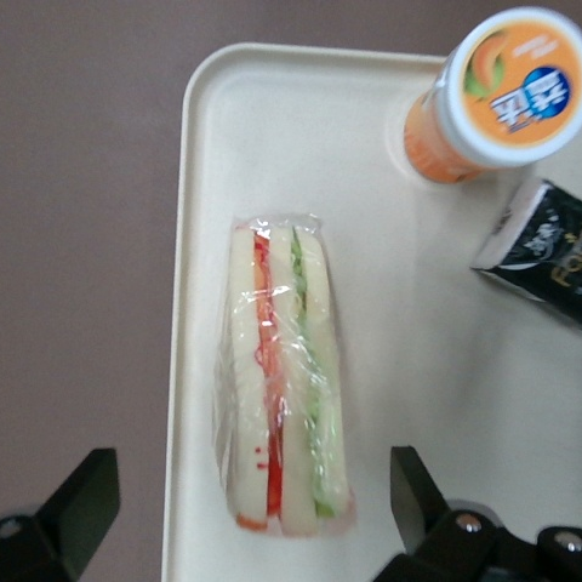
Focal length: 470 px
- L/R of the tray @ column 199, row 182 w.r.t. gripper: Left
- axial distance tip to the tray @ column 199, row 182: 0.111 metres
